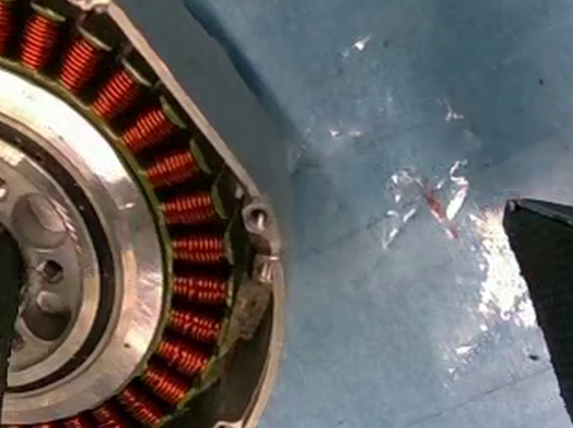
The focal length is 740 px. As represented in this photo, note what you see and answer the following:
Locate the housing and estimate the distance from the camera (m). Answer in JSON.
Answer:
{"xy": [82, 178], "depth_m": 0.096}

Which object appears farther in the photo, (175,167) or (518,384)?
(518,384)

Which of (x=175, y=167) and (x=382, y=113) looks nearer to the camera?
(x=175, y=167)

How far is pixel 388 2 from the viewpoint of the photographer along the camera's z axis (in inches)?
4.35

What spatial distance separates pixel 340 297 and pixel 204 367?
3.7 cm

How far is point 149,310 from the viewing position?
0.105 m

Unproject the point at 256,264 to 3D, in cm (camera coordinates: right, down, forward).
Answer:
(-0.4, 0.7, 10.2)

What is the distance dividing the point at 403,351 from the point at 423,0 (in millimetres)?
67

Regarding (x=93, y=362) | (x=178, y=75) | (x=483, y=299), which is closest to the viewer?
(x=178, y=75)

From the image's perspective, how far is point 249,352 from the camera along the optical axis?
110mm

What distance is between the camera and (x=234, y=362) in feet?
0.366

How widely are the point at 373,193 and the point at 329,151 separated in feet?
0.036

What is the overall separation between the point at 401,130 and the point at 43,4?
0.199 ft

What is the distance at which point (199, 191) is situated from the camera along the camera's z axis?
98 millimetres

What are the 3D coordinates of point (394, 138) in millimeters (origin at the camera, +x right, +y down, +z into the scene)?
(17, -13, 123)

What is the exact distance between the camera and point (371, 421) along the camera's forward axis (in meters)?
0.153

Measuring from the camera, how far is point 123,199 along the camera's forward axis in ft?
0.318

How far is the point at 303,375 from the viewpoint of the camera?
0.148 meters
